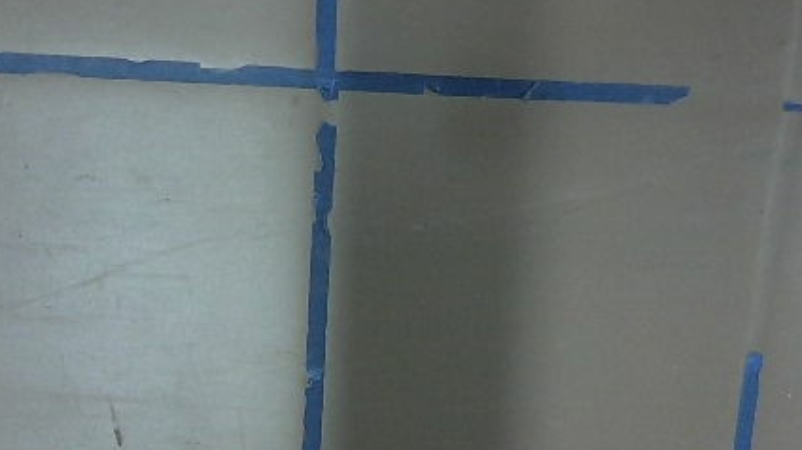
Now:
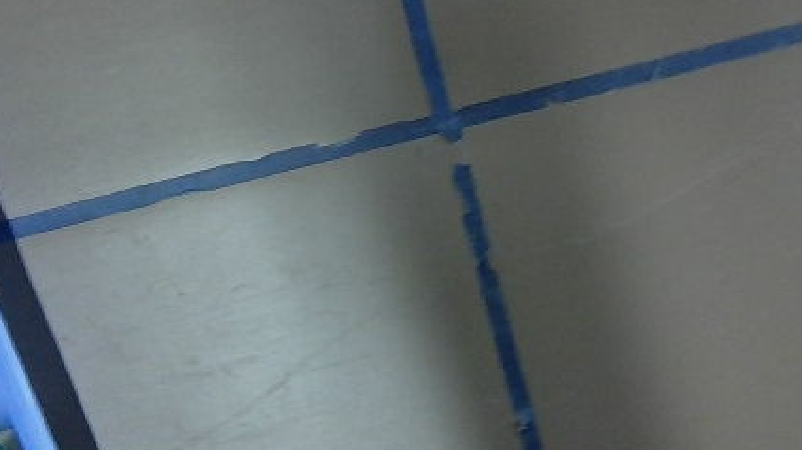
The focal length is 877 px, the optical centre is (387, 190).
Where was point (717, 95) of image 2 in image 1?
[574, 132]
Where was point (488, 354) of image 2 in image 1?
[302, 308]
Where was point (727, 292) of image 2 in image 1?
[534, 314]
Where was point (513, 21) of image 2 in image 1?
[411, 8]
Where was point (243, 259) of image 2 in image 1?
[95, 151]
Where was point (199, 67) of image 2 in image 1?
out of view
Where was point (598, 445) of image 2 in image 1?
[379, 422]
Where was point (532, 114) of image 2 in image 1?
[404, 98]
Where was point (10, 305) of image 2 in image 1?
out of view
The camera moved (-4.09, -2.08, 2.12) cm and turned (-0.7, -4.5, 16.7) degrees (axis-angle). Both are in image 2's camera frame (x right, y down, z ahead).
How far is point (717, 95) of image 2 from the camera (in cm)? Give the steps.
In image 1: (574, 132)
Lens distortion: small
Corrected for the turn = (574, 132) rotated by (0.7, 4.5, -16.7) degrees = (620, 58)
Disparity in x = 620 - 717 = -97 px
Pixels from centre = 620 - 387 = 233 px
Depth = (focal length * move right - pixels from centre * move ahead) / disparity = (877 * (-4.09) - 233 * 2.12) / (-97) = (-3586.93 - 493.96) / (-97) = -4080.89 / (-97) = 42.1 cm
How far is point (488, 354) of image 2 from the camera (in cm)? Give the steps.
In image 1: (302, 308)
Lens distortion: small
Corrected for the turn = (302, 308) rotated by (0.7, 4.5, -16.7) degrees = (406, 306)
Disparity in x = 406 - 488 = -82 px
Pixels from centre = 406 - 387 = 19 px
Depth = (focal length * move right - pixels from centre * move ahead) / disparity = (877 * (-4.09) - 19 * 2.12) / (-82) = (-3586.93 - 40.28) / (-82) = -3627.21 / (-82) = 44.2 cm
